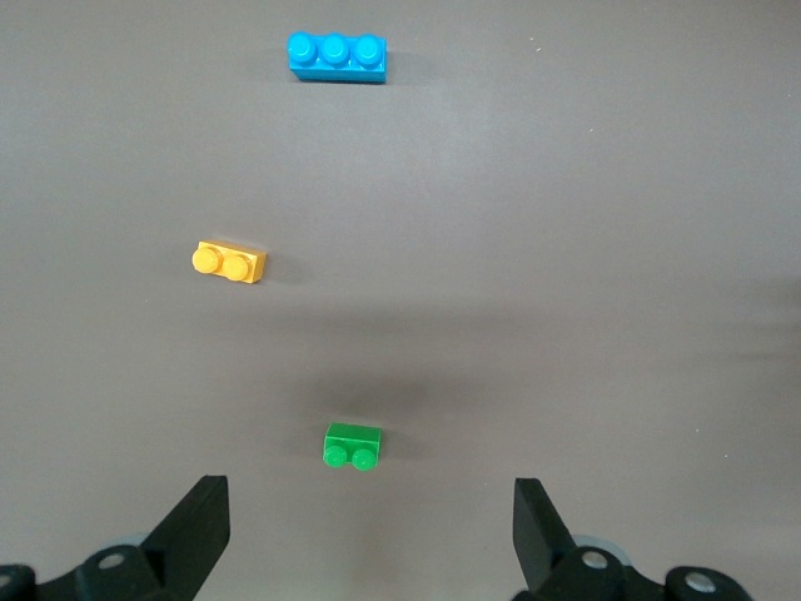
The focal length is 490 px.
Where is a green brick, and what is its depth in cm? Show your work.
Location: (354, 445)
Edge pixels: (324, 444), (378, 450)
Span in pixels = √((378 − 324)² + (450 − 444)²) = 54 px
Physical span ≈ 6.2 cm
Distance from the camera = focal length × physical span / span in pixels = 490 × 6.2 / 54 = 56.3 cm
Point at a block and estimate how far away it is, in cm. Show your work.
Location: (332, 56)
Edge pixels: (288, 55), (385, 59)
Span in pixels = √((385 − 288)² + (59 − 55)²) = 97 px
Physical span ≈ 9.4 cm
Distance from the camera = focal length × physical span / span in pixels = 490 × 9.4 / 97 = 47.5 cm
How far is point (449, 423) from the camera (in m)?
0.591
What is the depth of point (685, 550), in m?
0.632
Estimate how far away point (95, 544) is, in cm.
62.3
